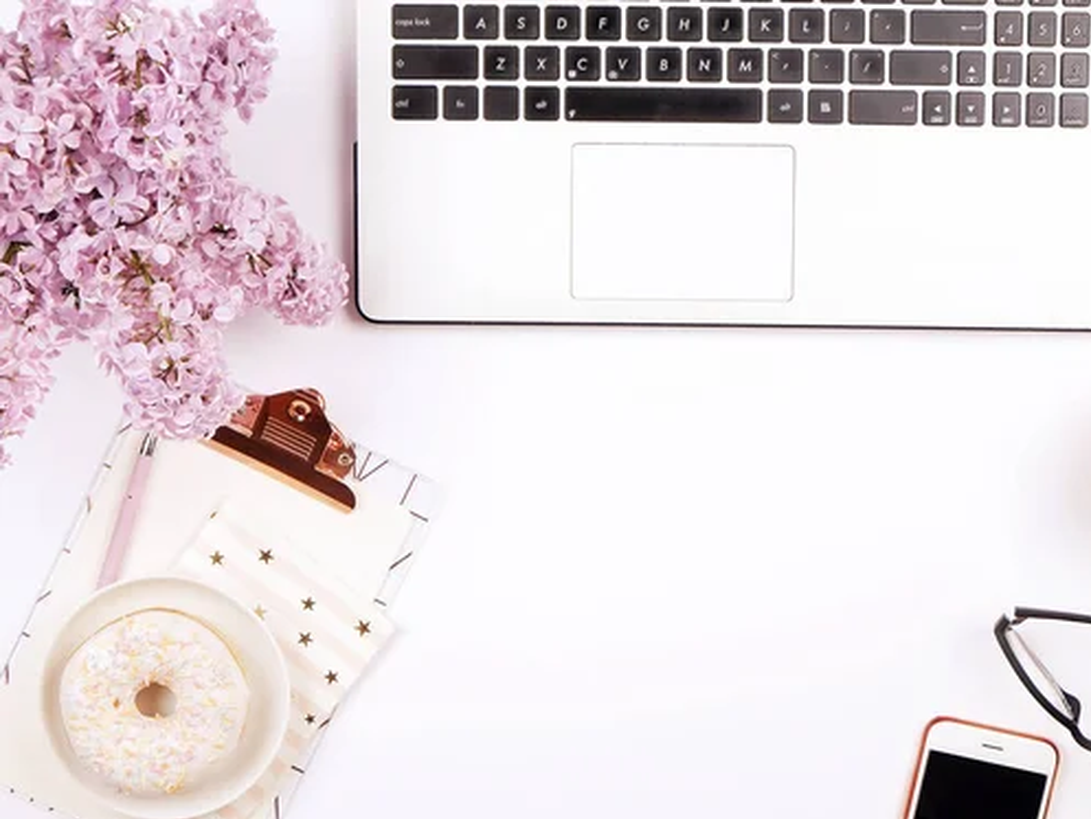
| the white plate at (242, 651) camera distance | 85.3 centimeters. |
| line length the keyboard key at (666, 104) to the white donut with glaze at (165, 732) | 37.6 centimeters. |
| the keyboard key at (666, 104) depth value | 81.4 centimeters. |
| d(the pen at (128, 514), the white plate at (242, 651)) | 8.6 centimeters. |
| depth to the white donut with glaze at (165, 732) | 83.2 centimeters. |
